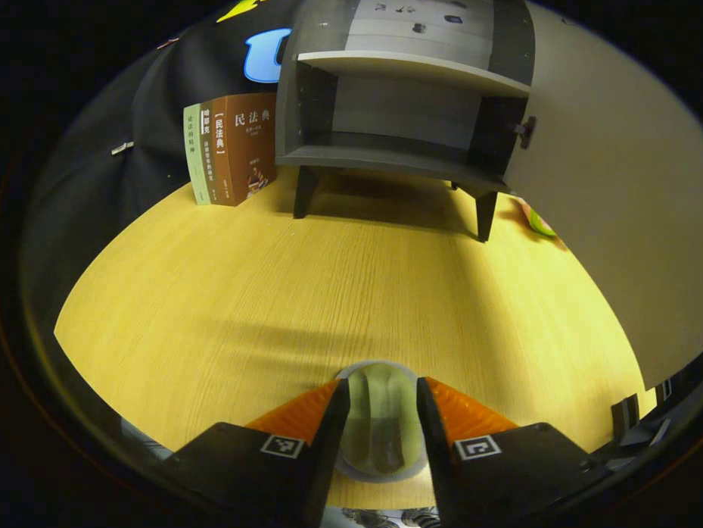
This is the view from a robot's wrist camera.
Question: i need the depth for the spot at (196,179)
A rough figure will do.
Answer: 40 cm

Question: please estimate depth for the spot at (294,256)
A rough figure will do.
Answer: 32 cm

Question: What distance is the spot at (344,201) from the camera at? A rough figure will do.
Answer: 45 cm

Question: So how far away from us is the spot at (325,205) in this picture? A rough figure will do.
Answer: 43 cm

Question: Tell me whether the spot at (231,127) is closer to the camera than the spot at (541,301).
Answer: no

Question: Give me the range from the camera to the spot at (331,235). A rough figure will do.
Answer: 36 cm

